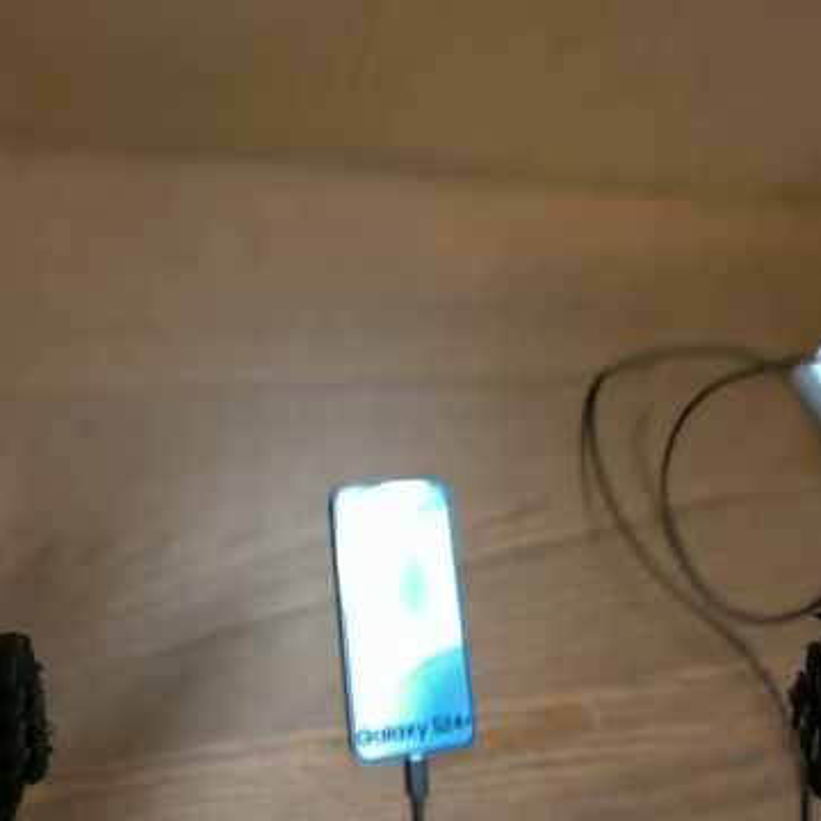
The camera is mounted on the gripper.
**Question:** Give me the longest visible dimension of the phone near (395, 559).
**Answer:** 16.0 cm.

